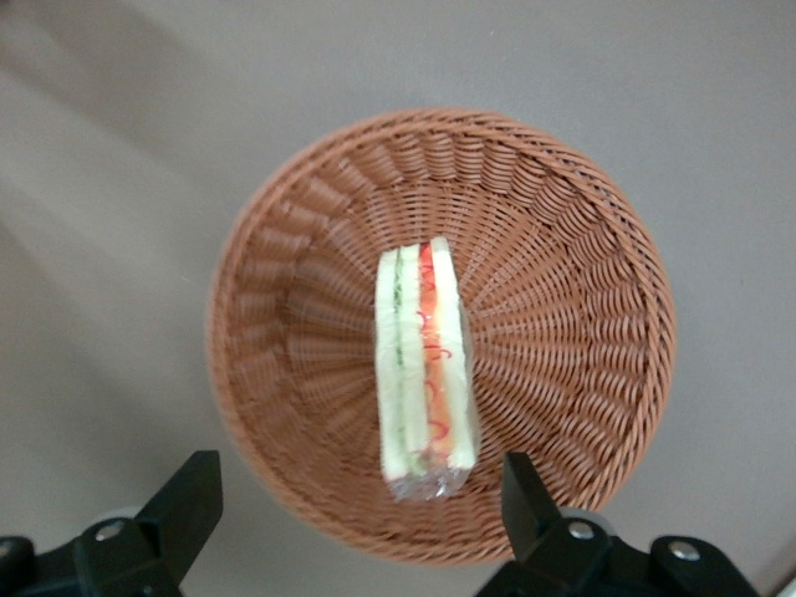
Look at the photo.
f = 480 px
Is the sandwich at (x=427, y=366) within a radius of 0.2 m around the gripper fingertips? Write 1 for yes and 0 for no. 1
